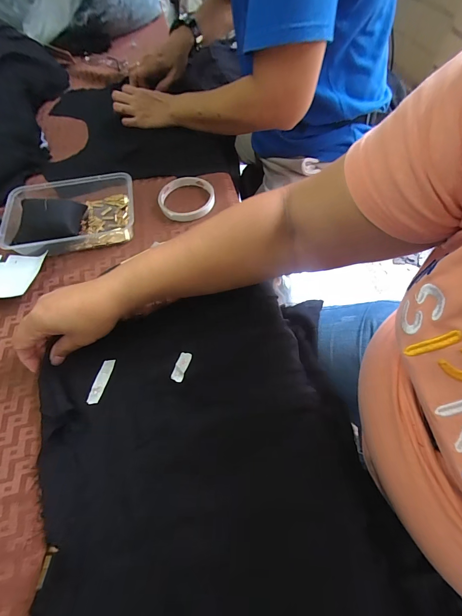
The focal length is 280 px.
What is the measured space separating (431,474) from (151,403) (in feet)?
0.841

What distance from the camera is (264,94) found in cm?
40.6

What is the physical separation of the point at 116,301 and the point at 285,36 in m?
0.391

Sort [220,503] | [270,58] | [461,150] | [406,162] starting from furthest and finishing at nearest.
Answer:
[270,58] > [220,503] > [406,162] > [461,150]

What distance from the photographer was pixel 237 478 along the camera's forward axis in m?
0.262

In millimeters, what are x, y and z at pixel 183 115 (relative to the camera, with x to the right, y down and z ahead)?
(-91, -366, 540)

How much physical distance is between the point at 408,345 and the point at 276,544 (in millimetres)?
198

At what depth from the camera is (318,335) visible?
492mm

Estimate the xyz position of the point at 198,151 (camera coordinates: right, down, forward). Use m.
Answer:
(-0.065, -0.313, 0.567)

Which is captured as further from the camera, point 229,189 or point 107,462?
point 229,189

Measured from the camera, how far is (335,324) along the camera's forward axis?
0.488 metres

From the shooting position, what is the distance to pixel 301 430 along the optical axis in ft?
0.921

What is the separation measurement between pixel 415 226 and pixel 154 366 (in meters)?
0.267

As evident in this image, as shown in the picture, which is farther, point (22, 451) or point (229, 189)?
point (229, 189)

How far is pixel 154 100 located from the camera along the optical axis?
0.565 meters

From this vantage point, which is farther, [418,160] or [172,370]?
[172,370]

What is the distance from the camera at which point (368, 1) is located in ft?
1.375

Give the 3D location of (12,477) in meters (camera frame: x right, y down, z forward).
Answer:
(-0.207, 0.161, 0.269)

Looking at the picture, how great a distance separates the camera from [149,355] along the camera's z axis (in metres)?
0.316

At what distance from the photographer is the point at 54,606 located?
22.4 cm

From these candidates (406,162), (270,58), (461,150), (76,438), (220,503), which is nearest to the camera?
(461,150)

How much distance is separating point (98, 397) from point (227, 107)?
473 millimetres

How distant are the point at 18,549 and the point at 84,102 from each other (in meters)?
0.793
